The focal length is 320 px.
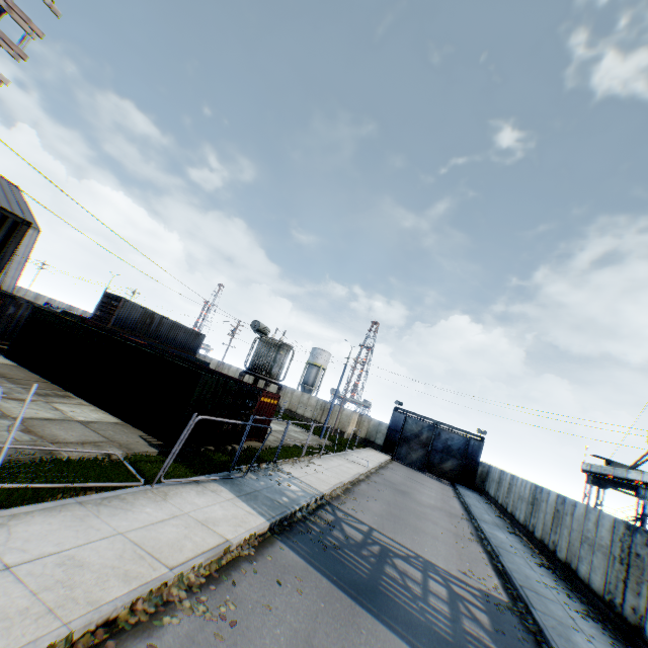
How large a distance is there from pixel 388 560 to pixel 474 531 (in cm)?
1138

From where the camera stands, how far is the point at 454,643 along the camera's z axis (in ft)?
23.4

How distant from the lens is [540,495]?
20.2 meters

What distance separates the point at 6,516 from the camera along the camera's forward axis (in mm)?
5594

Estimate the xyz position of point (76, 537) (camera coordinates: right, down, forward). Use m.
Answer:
(-4.38, 3.77, 5.74)

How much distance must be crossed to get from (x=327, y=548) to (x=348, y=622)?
2979mm

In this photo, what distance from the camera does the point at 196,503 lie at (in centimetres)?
870

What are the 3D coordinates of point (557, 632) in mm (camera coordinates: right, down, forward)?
(6539, 8638, 9078)

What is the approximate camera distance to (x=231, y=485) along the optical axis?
10922 mm

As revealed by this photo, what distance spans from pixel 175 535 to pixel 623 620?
14.3 metres

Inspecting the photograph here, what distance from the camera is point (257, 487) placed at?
38.3 feet

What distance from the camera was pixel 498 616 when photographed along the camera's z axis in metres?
9.20

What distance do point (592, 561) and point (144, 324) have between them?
1415 inches

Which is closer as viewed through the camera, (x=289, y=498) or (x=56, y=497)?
(x=56, y=497)

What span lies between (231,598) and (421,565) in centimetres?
749

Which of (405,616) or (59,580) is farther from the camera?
(405,616)

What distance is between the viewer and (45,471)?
7391mm

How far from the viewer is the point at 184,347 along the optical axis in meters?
38.0

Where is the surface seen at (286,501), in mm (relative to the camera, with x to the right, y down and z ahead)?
(-1327, 6208, 11320)

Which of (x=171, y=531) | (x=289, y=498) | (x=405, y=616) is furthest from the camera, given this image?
(x=289, y=498)

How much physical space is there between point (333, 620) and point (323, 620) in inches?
9.8

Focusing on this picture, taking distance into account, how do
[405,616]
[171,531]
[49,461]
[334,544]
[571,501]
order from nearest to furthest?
1. [171,531]
2. [405,616]
3. [49,461]
4. [334,544]
5. [571,501]
